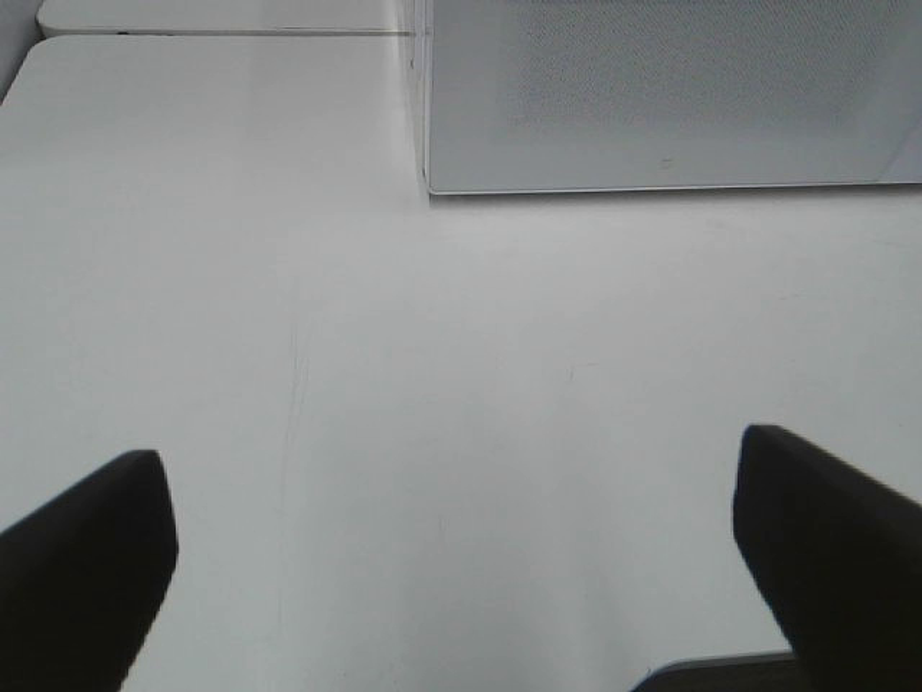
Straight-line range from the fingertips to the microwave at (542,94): 39 cm.
